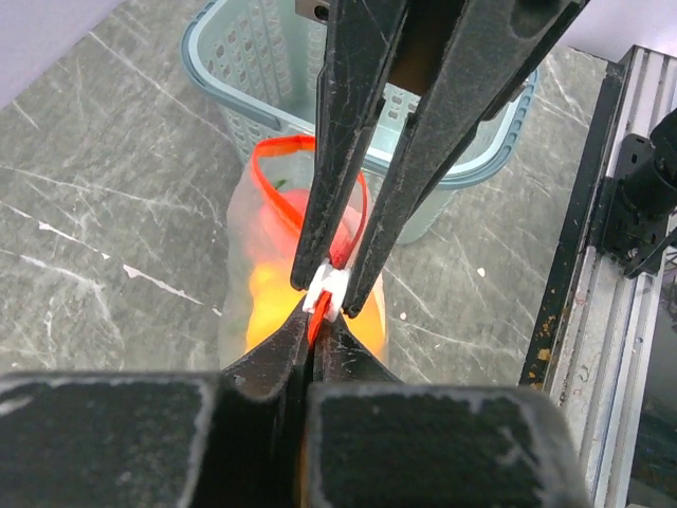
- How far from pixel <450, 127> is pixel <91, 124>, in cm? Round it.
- 57 centimetres.
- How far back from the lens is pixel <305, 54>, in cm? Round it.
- 50 centimetres.
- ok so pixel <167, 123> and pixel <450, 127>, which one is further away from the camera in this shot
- Pixel <167, 123>.
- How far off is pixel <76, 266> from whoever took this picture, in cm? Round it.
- 45 centimetres.
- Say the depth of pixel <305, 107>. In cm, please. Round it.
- 55 centimetres.
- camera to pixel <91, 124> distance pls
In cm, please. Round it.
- 52 centimetres.
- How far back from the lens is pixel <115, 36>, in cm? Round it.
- 59 centimetres.
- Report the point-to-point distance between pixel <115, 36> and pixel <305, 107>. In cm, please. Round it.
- 30 centimetres.
